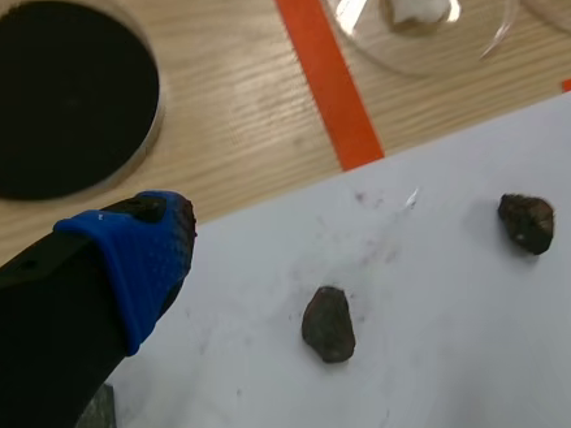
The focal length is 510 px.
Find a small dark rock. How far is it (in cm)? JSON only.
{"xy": [325, 320], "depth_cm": 19.1}
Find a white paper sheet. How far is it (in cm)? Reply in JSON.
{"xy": [502, 392], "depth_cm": 21.6}
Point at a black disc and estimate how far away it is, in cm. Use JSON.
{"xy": [48, 91], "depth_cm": 20.0}
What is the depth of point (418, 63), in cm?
23.5
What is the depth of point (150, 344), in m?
0.193
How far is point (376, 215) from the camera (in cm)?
21.9
